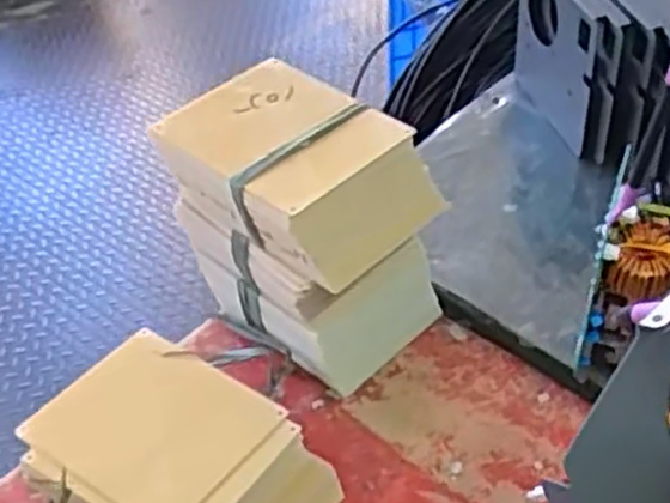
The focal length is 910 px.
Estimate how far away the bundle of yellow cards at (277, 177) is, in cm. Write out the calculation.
Endpoints: (196, 98), (407, 241)
Real size ~ 18.8 cm
Size in the image = sqrt((407 - 196)**2 + (241 - 98)**2) = 255 px
Depth = focal length * real size / size in the image = 910 * 18.8 / 255 = 67.1 cm
